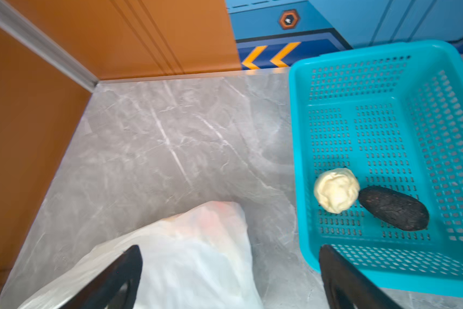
Input: How far forward of the tool tip is the cream-white fruit @ (337,189), along the tool axis in centimetres? Leave out the unit.
Output: 19
Input: Along the approach direction, how far is the black fruit @ (394,208) past the fingertips in centimetres? Leave out the unit.
Output: 16
Input: For alignment with the cream-white fruit @ (337,189), would you move the gripper left or right?
Output: right
Input: Do I correct left or right to get aligned with the black fruit @ (394,208)?
Output: right
